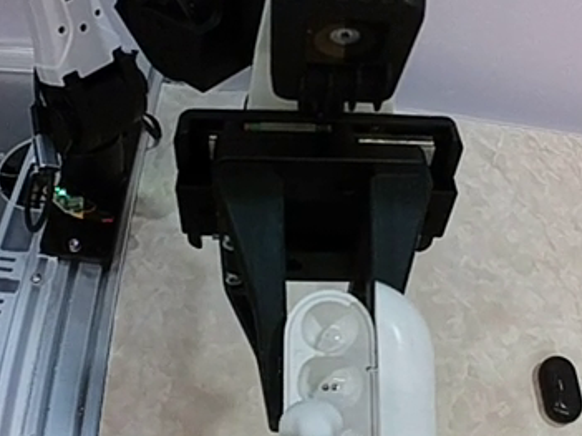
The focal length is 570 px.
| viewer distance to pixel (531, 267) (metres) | 0.571 |
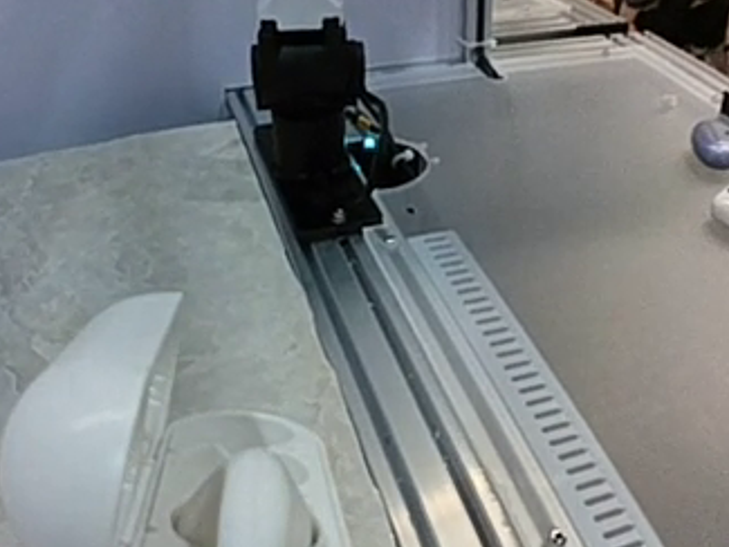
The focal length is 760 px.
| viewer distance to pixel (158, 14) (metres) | 0.736 |
